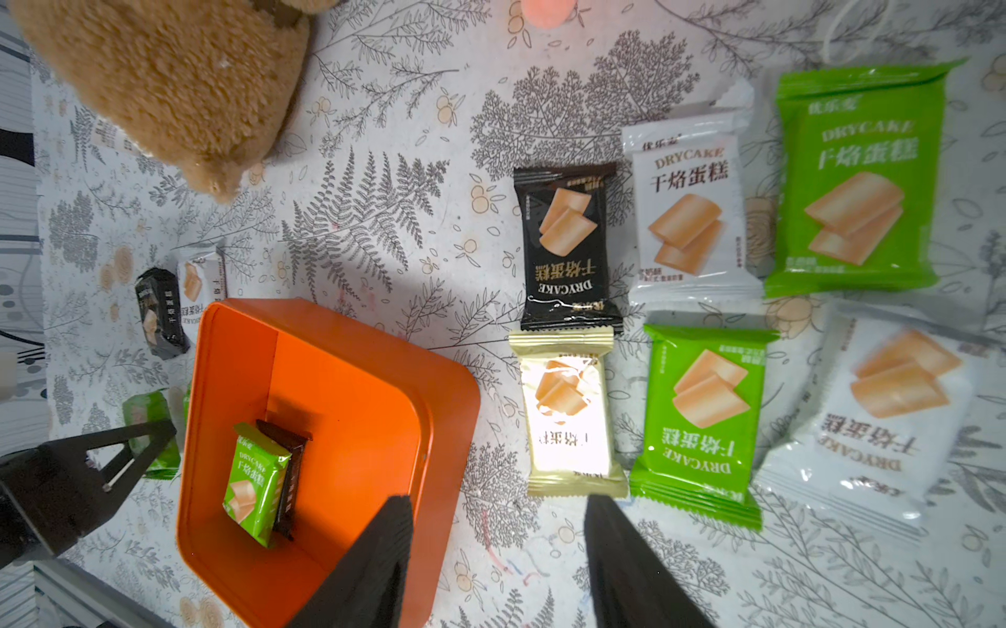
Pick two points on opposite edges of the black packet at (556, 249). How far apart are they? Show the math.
True size ≈ 4.1 cm
Endpoints: (524, 251), (606, 248)
Size in the image = √((606 − 524)² + (251 − 248)²) = 82 px
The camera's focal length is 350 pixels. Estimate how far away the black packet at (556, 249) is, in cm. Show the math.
Depth = focal length × true size ÷ size in the image = 350 × 4.1 ÷ 82 = 17.5 cm
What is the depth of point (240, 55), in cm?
21.0
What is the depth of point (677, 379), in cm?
16.2
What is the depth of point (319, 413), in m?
0.27
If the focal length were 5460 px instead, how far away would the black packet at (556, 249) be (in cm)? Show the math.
Depth = focal length × true size ÷ size in the image = 5460 × 4.1 ÷ 82 = 273.0 cm
